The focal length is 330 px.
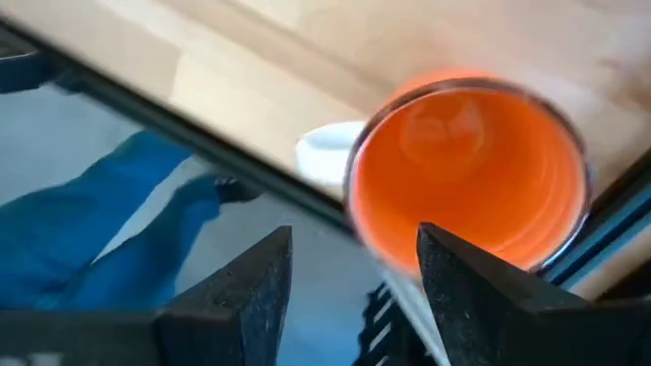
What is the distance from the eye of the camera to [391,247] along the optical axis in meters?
0.15

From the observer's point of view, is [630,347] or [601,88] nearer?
[630,347]

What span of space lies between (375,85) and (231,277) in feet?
0.59

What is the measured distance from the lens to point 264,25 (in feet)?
0.73

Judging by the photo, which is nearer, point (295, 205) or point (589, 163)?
point (589, 163)

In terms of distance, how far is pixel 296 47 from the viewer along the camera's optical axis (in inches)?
8.75

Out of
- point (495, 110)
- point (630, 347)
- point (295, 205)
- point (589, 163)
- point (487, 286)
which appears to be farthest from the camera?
point (295, 205)

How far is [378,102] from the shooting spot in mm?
224

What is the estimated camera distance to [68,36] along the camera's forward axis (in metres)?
0.26

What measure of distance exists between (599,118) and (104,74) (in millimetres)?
357

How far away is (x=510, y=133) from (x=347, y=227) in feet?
0.45

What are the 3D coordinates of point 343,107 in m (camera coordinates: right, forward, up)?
(0.012, 0.232, 0.053)

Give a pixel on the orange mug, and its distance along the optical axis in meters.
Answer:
(468, 174), 0.206 meters

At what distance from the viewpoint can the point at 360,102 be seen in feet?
0.75

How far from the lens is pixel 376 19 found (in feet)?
0.67

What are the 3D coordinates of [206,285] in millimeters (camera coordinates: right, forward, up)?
(-24, 66, -20)

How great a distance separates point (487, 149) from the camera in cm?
19.8

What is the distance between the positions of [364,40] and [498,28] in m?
0.08
